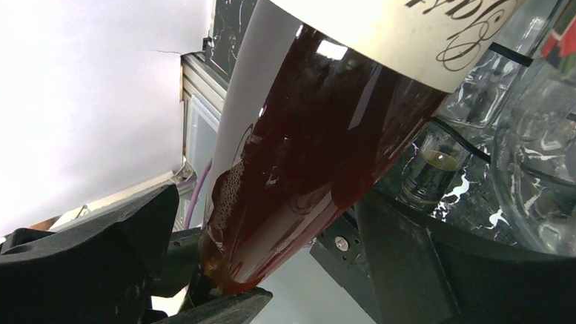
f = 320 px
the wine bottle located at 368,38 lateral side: right
